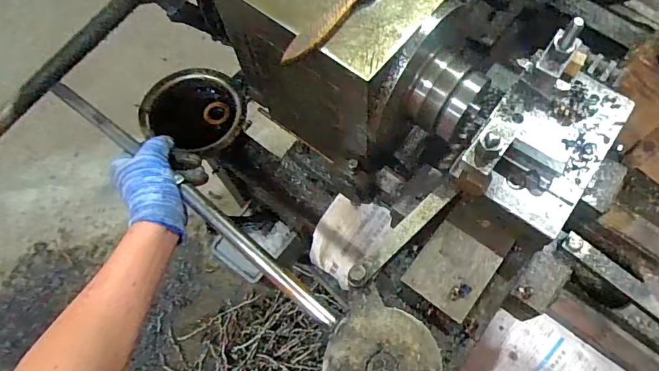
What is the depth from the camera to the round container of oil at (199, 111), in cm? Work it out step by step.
Opposite edges: (138, 111), (247, 111)
Physical size parallel to the image plane ≈ 15.2 cm
Size in the image = 247 − 138 = 109 px
Focal length ≈ 450 px
Distance from the camera = focal length × physical size ÷ size in the image = 450 × 15.2 ÷ 109 = 62.8 cm
